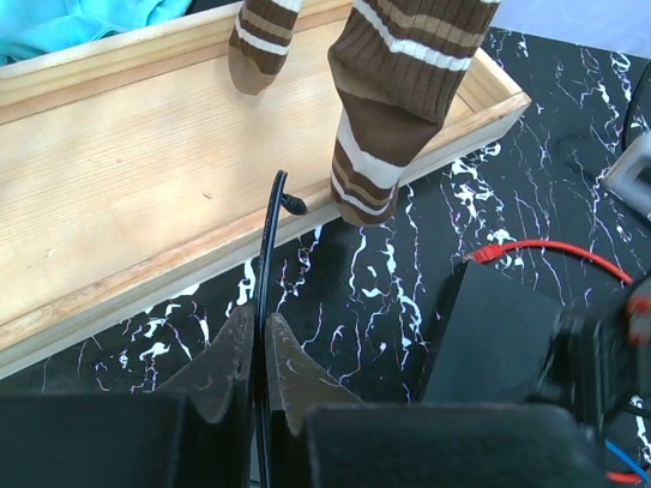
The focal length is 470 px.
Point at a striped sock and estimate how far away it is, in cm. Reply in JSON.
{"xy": [260, 37], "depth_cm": 39.4}
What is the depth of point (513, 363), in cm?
37.6
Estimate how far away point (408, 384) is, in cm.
37.2
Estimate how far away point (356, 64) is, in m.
0.247
